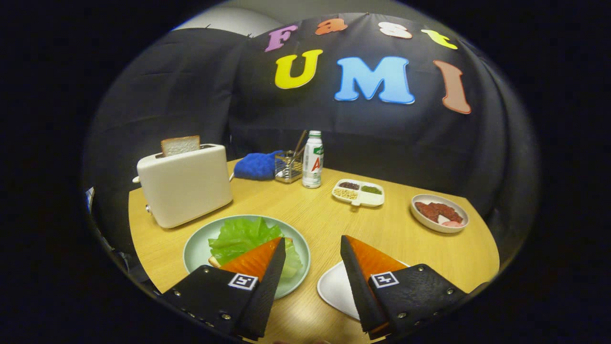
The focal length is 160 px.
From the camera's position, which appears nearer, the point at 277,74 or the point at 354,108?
the point at 354,108

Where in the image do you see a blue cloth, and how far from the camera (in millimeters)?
(256, 166), 533 millimeters

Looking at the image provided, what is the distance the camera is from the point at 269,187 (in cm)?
49.2

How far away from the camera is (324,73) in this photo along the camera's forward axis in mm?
610

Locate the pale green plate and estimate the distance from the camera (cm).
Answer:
(197, 248), 18.2 cm

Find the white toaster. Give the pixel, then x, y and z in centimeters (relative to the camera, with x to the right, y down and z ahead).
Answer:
[186,185], at (-24.9, 1.6, 23.7)

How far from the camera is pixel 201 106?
0.783m

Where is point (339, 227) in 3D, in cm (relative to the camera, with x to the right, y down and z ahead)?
(6.0, 12.4, 32.3)

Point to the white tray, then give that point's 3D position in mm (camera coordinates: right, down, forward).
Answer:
[337, 289], at (35, 180, 163)

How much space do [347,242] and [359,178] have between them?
0.554 m

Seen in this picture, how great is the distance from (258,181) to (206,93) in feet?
3.084

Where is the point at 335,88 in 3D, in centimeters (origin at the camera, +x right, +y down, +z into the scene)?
(11.1, -47.9, 61.1)

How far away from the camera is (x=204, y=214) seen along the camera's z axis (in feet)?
0.946

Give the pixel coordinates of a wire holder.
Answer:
(288, 166)

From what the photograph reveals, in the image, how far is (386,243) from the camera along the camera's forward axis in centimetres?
26.9

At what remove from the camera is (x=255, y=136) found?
0.910 meters

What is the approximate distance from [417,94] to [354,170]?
0.492 meters

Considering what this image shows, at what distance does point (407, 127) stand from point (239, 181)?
0.685m

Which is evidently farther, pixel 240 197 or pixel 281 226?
pixel 240 197

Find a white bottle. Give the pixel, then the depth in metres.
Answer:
[313,160], 0.482 metres

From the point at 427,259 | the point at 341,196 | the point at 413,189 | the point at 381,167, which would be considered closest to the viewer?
the point at 427,259

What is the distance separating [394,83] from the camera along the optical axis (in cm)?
47.6

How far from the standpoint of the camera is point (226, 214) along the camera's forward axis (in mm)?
322
